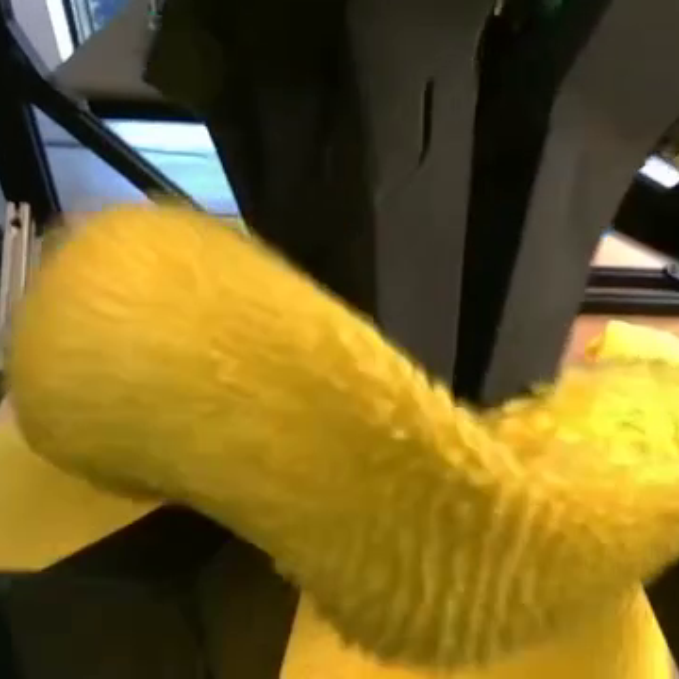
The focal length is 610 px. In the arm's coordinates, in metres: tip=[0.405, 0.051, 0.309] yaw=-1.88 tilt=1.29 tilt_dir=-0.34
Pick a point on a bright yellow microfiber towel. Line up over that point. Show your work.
Bright yellow microfiber towel: pixel (468, 529)
Where the gripper would land: (475, 444)
Gap right in the image: about -0.008 m
Gap up in the image: about -0.040 m
Image right, in the arm's axes = (cos(yaw), sin(yaw)) = (cos(-1.88), sin(-1.88)) = (-0.304, -0.953)
Image up, in the arm's axes = (-sin(yaw), cos(yaw)) = (0.953, -0.304)
Move = gap right * image right + gap up * image up = -0.008 * (-0.304, -0.953) + (-0.040) * (0.953, -0.304) = (-0.036, 0.020) m
Goal = tip + move = (0.405, 0.051) + (-0.036, 0.020) = (0.369, 0.071) m
Distance to move = sqrt((-0.036)^2 + 0.020^2) = 0.041 m
Lined up already (within 0.02 m)? 0.041 >= 0.02, so no
